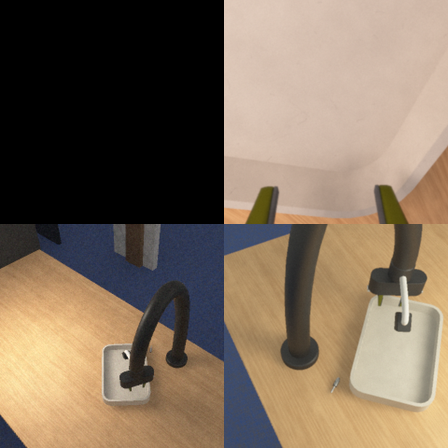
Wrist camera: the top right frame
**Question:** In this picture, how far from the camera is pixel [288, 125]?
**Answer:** ~14.5 centimeters.

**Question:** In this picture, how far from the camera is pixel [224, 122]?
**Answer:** ~14.0 centimeters.

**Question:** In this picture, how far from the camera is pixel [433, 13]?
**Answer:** ~11.3 centimeters.

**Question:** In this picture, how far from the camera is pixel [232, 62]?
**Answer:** ~12.0 centimeters.

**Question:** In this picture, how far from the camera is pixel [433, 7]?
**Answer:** ~11.2 centimeters.

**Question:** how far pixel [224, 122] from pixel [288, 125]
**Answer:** ~3.4 centimeters.

